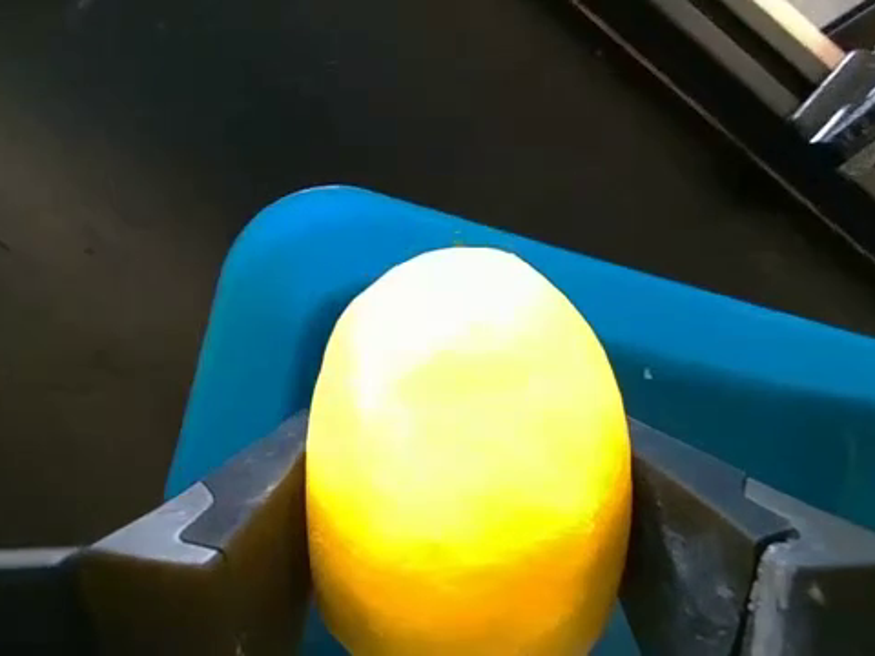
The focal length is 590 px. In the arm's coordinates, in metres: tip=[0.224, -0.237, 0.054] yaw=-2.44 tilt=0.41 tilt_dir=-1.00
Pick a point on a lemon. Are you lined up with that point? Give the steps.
Lemon: at (465, 454)
Spot straight below the gripper: (466, 430)
Offset right in the image ≈ -0.004 m
Offset up in the image ≈ 0.001 m
Image right, in the arm's axes = (cos(yaw), sin(yaw)) = (cos(-2.44), sin(-2.44)) = (-0.764, -0.645)
Image up, in the arm's axes = (-sin(yaw), cos(yaw)) = (0.645, -0.764)
Move = offset right × image right + offset up × image up = -0.004 × (-0.764, -0.645) + 0.001 × (0.645, -0.764) = (0.004, 0.002) m
Target = tip + move = (0.224, -0.237) + (0.004, 0.002) = (0.228, -0.235) m
Length of the move = √(0.004² + 0.002²) = 0.004 m
Lined up (within 0.02 m)? 0.004 < 0.02, so yes
